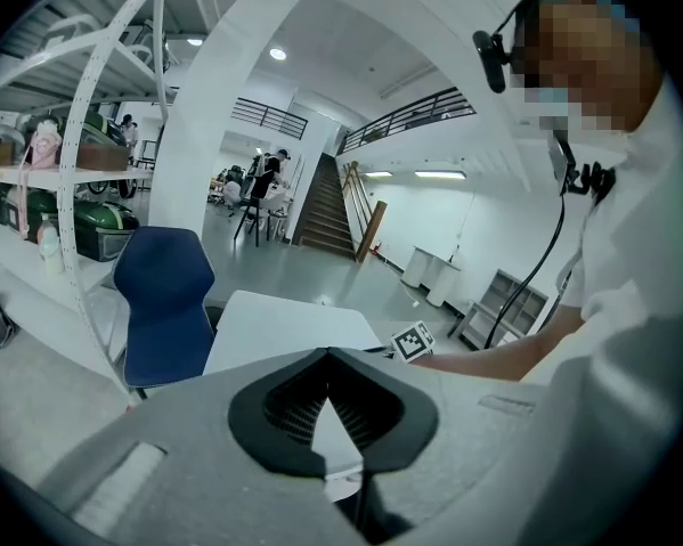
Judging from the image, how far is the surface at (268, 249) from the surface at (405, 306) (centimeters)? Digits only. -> 207
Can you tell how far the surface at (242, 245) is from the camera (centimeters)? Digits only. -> 208
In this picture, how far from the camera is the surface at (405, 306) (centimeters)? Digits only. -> 229
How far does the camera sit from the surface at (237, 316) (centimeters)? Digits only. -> 55
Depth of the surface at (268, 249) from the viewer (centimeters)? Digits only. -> 231
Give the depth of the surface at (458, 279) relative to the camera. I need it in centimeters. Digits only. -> 274
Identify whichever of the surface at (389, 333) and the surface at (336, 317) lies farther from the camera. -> surface at (389, 333)
